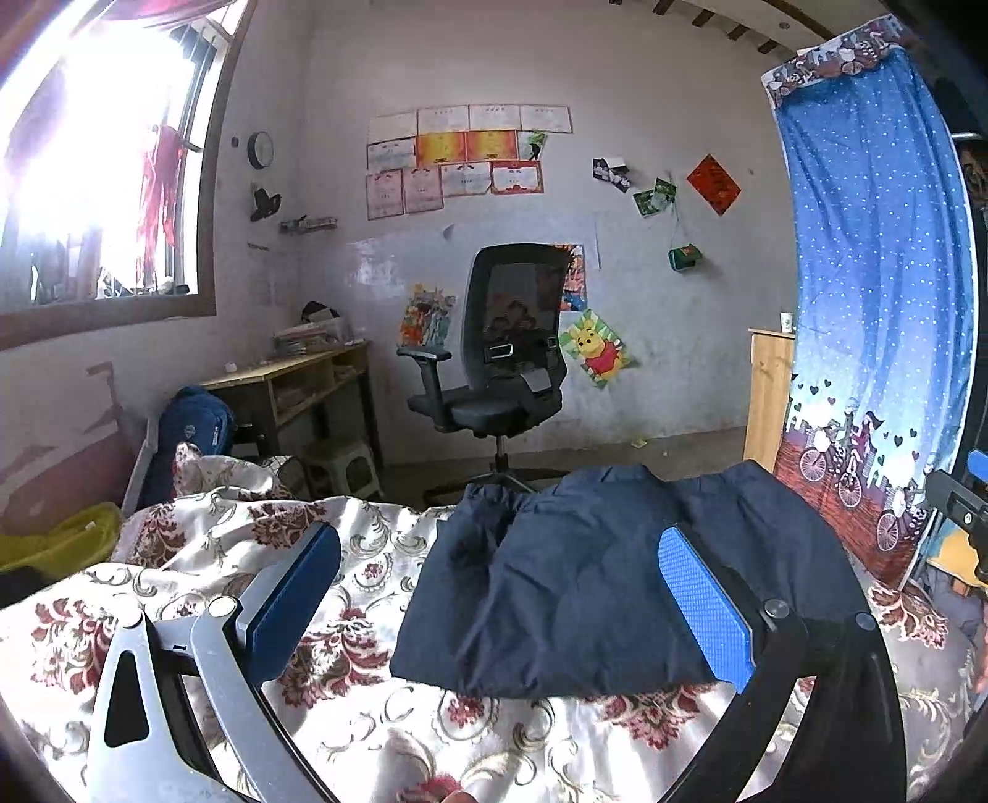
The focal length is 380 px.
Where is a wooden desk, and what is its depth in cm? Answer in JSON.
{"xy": [297, 383], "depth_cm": 109.7}
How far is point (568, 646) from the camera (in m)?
0.275
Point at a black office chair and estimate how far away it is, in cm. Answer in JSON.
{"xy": [501, 365], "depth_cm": 112.7}
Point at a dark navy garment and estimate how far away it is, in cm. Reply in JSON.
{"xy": [575, 575], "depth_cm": 33.3}
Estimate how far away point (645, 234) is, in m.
1.794
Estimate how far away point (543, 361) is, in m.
1.241
